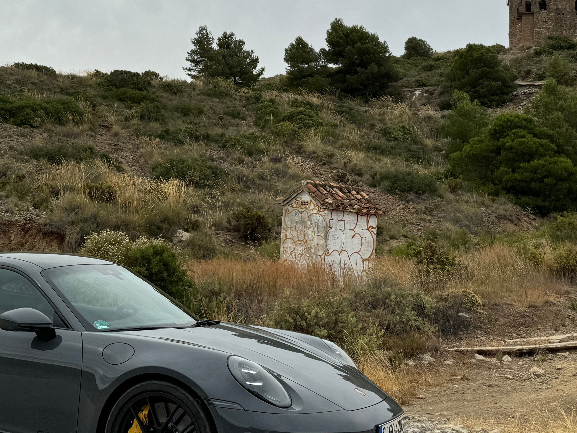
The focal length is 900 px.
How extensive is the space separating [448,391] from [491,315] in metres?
4.33

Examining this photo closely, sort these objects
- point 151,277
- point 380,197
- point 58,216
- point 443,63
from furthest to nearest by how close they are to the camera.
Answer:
point 443,63, point 380,197, point 58,216, point 151,277

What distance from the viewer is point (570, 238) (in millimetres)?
21030

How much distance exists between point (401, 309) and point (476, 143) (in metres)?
19.4

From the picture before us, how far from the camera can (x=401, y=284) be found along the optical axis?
14423 mm

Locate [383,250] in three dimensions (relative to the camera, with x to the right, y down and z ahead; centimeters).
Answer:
(221, 76, 2169)

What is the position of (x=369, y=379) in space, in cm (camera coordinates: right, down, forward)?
(51, 106, 609)

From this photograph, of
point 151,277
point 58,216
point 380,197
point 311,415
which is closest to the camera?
point 311,415

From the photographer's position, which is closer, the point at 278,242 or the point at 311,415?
the point at 311,415

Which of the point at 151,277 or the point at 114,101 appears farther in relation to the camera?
the point at 114,101

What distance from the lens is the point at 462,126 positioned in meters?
36.4

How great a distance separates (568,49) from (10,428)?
64489mm

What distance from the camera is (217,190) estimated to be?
1006 inches

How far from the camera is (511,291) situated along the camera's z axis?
52.5ft

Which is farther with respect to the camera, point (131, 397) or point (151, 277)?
point (151, 277)

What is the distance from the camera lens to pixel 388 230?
24.4 metres

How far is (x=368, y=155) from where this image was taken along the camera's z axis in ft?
110

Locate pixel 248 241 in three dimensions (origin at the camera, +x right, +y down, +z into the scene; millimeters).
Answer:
(-987, 578, 21913)

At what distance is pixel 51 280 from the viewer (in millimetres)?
5309

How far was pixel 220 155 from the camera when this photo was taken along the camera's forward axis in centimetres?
3056

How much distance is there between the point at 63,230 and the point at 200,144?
11903mm

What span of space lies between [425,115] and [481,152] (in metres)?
14.9

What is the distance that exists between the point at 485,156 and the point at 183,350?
27022 millimetres
